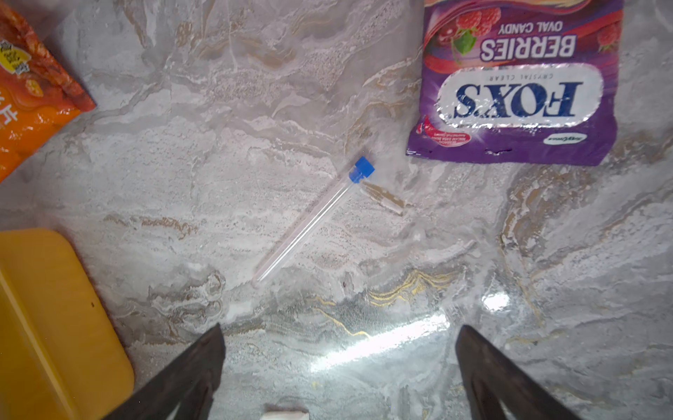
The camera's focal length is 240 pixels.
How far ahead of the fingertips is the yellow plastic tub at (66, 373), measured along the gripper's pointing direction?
7.1 cm

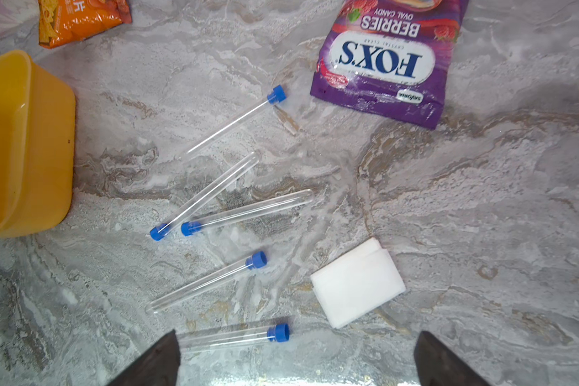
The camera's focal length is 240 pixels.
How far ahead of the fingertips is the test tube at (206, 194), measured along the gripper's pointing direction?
21.0 cm

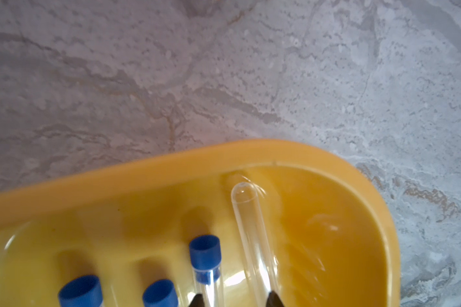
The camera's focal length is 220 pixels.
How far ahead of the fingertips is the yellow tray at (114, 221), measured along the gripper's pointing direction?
2.0 cm

